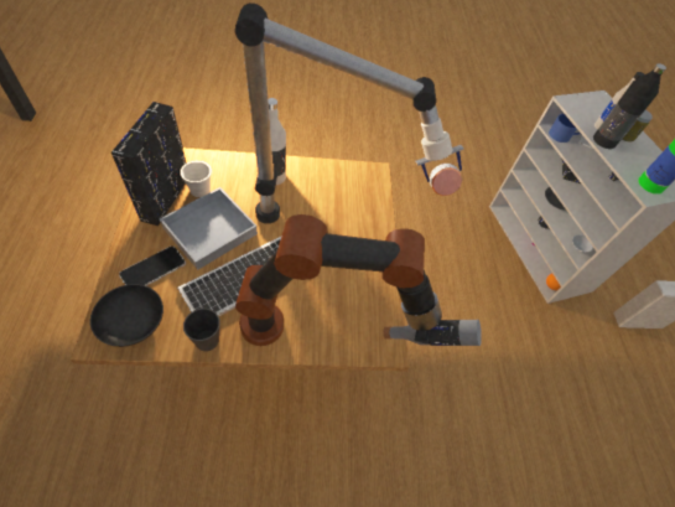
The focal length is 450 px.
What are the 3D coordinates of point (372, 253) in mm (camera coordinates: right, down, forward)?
(68, 0, 883)

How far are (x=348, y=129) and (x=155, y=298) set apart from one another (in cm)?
168.8

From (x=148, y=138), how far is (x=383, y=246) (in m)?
0.683

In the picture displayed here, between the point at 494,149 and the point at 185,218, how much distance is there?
6.258 ft

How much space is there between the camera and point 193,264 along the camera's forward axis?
126.9 centimetres

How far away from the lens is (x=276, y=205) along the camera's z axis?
1.377m

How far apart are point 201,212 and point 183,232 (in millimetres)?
85

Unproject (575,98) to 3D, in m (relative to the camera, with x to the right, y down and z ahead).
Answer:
(0.954, -0.621, 1.758)

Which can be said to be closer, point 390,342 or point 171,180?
point 390,342

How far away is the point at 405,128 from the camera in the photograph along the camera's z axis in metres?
2.606

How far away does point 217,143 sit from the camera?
94.09 inches

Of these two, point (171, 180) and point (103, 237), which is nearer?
point (171, 180)

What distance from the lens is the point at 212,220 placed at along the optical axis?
1363 mm

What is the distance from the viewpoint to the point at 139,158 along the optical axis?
1.135 meters

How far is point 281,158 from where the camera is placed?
4.526 feet

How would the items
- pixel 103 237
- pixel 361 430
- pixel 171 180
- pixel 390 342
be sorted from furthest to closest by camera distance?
pixel 103 237 > pixel 361 430 > pixel 171 180 > pixel 390 342

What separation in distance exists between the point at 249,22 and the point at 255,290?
0.537 metres

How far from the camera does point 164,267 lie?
1254mm

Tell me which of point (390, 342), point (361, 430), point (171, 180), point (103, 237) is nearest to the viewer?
point (390, 342)

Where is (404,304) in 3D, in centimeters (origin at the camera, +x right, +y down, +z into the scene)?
(14.9, 11.3, 100.0)

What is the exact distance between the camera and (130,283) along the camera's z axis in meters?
1.218

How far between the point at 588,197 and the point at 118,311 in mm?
1785
